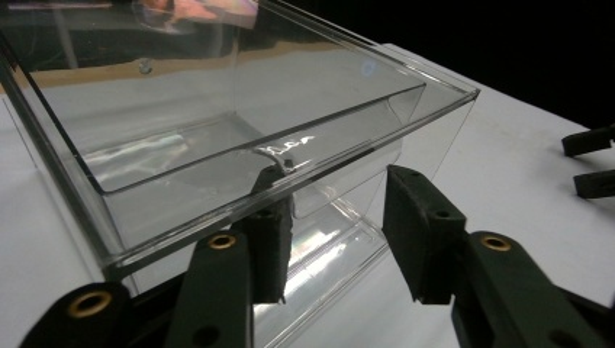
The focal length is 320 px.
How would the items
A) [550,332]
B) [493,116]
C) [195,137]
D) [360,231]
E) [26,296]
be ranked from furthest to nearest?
1. [493,116]
2. [195,137]
3. [360,231]
4. [26,296]
5. [550,332]

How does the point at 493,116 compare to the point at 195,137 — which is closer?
the point at 195,137

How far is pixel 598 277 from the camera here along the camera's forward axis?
223mm

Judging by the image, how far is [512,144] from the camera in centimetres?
36.4

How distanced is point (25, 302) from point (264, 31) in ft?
0.691

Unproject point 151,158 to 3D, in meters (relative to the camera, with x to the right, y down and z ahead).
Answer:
(-0.116, -0.012, 0.234)

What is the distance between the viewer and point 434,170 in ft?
0.551

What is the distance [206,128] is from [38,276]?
15.7 cm

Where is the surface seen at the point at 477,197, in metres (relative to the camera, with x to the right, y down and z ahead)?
(0.147, 0.020, 0.271)

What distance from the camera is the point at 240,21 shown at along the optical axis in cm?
24.5

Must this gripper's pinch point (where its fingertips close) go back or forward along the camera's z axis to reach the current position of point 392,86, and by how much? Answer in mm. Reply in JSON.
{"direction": "forward", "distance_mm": 56}

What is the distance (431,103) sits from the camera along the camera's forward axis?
150 millimetres

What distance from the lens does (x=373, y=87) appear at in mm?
179

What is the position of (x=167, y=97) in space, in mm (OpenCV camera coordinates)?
(-116, -63, 260)

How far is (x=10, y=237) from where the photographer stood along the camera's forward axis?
168 millimetres

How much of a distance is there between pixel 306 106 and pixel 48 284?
0.178 meters

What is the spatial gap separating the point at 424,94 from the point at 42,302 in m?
0.207

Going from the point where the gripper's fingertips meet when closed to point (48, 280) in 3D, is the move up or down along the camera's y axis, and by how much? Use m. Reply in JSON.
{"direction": "down", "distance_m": 0.045}

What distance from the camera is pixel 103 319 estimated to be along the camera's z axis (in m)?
0.049

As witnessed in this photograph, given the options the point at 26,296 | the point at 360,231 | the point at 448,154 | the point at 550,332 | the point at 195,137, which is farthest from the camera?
the point at 448,154

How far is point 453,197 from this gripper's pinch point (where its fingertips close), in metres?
0.189

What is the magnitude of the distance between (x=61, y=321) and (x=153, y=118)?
9.30 inches

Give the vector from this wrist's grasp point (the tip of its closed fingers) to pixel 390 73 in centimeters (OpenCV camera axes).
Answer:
(3.5, -6.1, 5.4)

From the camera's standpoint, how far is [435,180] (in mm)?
280

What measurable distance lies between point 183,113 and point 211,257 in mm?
236

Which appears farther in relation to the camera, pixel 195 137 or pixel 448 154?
pixel 448 154
